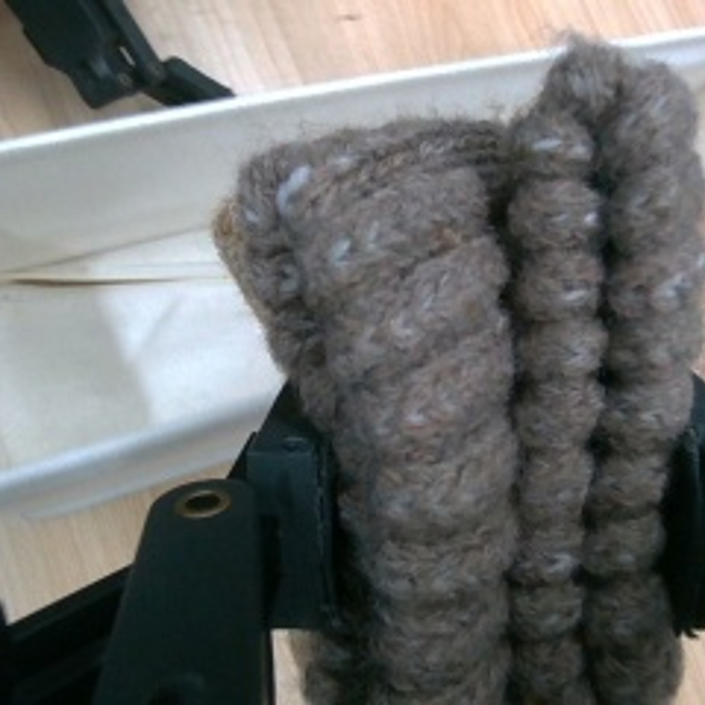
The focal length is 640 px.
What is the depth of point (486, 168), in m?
0.074
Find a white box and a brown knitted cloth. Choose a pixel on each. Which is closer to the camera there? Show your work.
White box: pixel (71, 380), depth ≈ 26.6 cm
Brown knitted cloth: pixel (468, 259), depth ≈ 7.1 cm
Comparison: 7.1 < 26.6
Closer: brown knitted cloth
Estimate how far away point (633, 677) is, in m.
0.080
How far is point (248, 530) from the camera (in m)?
0.065
